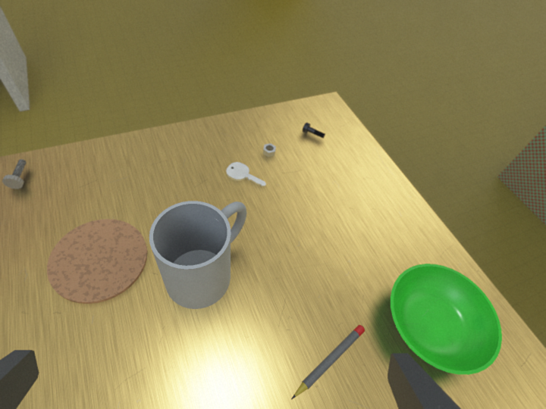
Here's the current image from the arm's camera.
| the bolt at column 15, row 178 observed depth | 15.6 inches |
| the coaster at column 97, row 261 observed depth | 14.2 inches |
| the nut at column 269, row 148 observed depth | 19.1 inches |
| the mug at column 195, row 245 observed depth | 14.6 inches |
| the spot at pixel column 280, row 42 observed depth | 81.4 inches |
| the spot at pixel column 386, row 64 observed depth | 80.4 inches |
